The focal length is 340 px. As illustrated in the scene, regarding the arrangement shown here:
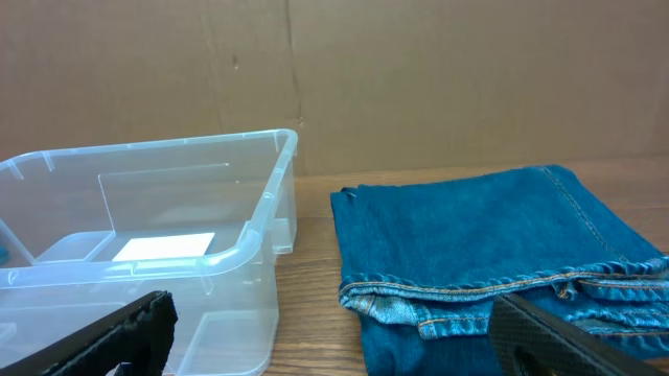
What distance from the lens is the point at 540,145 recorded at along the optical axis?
1.962 ft

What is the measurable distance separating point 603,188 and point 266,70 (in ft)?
1.836

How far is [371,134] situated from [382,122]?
2.8cm

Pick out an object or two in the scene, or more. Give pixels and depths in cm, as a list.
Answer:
- cardboard wall [419,85]: 57.2 cm

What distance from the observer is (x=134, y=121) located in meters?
0.633

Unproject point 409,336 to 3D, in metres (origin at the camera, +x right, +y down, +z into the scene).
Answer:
(0.059, 0.113, 0.254)

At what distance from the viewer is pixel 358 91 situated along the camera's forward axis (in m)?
0.583

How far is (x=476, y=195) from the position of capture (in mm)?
404

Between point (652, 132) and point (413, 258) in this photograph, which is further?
point (652, 132)

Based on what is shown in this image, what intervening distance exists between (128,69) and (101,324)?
25.65 inches

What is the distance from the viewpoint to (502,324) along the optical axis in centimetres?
9.0

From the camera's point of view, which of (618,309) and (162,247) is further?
(162,247)

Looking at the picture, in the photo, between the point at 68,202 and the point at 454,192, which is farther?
the point at 68,202

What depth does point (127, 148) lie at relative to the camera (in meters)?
0.460

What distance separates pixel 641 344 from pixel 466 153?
0.411 m

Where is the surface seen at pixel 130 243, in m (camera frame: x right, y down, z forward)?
(-0.282, 0.080, 0.471)

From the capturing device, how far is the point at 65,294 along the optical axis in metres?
0.216

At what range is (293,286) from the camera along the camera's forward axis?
0.379 m
